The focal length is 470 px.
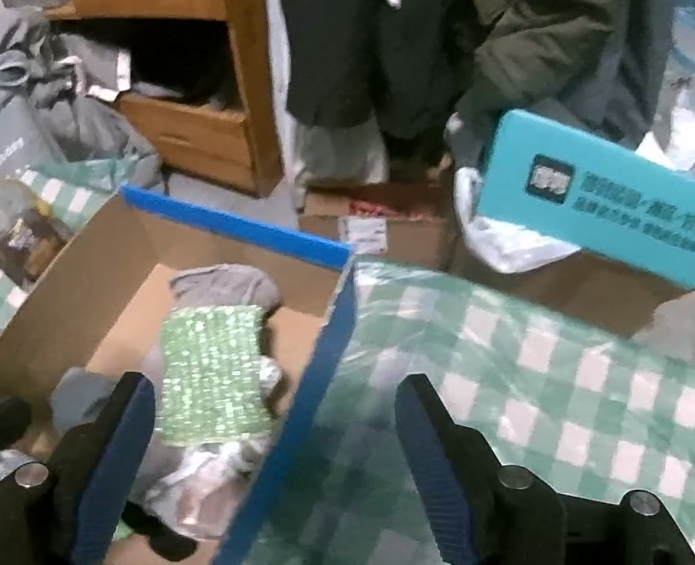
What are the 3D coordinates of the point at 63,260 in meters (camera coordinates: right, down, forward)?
(-0.231, -0.017, 0.337)

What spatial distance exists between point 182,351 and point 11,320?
0.142 m

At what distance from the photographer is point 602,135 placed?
0.490 metres

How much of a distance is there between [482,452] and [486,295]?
34.9 centimetres

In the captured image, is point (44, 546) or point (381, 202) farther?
point (381, 202)

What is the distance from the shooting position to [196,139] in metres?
0.916

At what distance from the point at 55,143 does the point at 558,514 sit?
78.4cm

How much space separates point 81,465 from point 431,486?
0.071 meters

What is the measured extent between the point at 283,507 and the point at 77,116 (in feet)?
2.949

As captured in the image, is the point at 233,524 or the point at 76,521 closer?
the point at 76,521

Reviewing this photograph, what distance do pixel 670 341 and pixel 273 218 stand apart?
35.32 inches

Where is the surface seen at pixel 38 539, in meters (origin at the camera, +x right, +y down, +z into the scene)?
(-0.048, 0.043, 0.057)

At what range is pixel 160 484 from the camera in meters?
0.279

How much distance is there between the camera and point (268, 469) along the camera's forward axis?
0.854 ft

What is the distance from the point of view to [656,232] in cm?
48.4

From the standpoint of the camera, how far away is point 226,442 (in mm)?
292

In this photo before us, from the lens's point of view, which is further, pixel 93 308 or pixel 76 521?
pixel 93 308

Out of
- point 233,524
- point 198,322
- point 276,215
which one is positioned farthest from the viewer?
point 276,215

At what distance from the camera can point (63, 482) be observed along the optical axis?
0.070 meters

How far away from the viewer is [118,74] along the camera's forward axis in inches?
34.25

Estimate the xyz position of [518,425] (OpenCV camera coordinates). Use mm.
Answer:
(147, 119, 369)

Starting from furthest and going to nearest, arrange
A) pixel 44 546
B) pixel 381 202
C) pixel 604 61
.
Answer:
pixel 381 202
pixel 604 61
pixel 44 546

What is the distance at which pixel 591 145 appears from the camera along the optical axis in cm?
46.2
